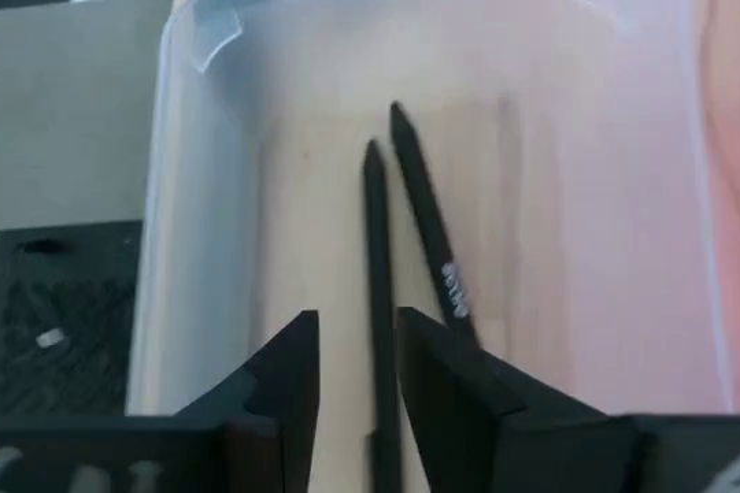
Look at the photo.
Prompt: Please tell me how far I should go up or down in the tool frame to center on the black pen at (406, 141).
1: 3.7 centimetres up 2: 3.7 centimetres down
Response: 1

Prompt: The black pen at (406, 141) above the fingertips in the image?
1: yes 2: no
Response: 1

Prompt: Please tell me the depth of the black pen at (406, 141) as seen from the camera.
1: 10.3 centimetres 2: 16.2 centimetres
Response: 2

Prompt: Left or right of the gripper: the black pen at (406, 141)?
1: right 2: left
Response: 1

